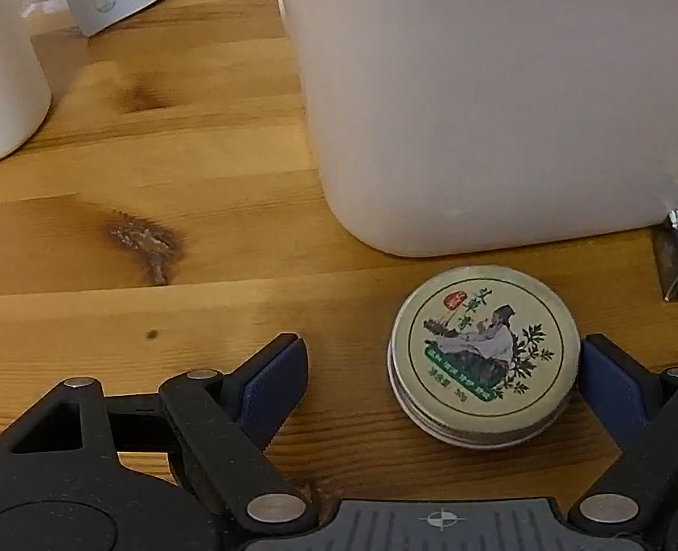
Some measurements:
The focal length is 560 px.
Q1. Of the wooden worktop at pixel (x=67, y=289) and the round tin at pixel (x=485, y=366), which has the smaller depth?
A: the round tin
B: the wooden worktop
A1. A

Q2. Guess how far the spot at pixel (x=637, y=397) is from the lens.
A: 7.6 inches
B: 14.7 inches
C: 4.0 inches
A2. C

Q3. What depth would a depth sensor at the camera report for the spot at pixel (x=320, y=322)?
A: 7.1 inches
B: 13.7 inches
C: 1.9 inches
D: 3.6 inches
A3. A

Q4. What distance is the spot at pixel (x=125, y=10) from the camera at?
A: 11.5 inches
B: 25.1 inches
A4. A

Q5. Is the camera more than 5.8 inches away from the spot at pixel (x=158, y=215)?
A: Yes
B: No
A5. A

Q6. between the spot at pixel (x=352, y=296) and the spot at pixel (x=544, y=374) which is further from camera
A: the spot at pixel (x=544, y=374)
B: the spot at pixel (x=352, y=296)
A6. B

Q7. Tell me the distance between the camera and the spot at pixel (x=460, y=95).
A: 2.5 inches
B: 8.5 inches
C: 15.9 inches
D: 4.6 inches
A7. D

